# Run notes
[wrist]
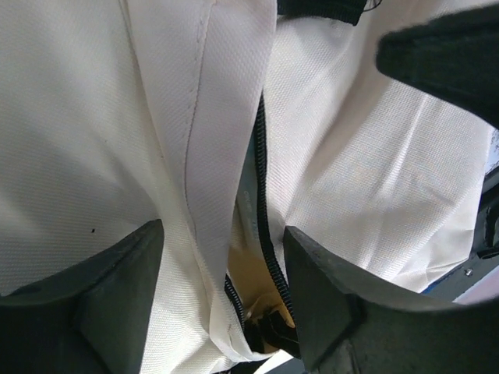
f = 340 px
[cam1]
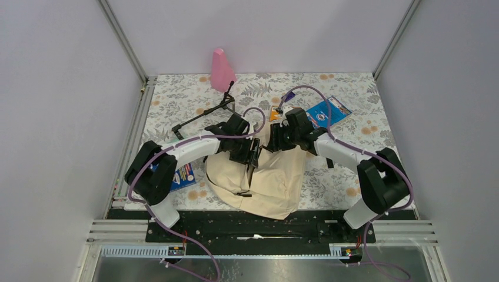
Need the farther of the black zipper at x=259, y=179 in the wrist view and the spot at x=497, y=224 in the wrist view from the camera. The spot at x=497, y=224 in the wrist view
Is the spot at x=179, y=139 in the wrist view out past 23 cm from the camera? Nope
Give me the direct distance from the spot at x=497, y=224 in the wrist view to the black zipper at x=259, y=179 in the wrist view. Around 33.4 cm
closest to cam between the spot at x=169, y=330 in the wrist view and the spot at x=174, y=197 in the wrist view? The spot at x=174, y=197 in the wrist view
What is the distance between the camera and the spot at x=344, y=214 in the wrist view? Around 17.0 cm
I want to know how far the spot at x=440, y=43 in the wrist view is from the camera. Around 8.0 cm
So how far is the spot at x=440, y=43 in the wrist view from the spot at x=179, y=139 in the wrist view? Around 7.4 cm
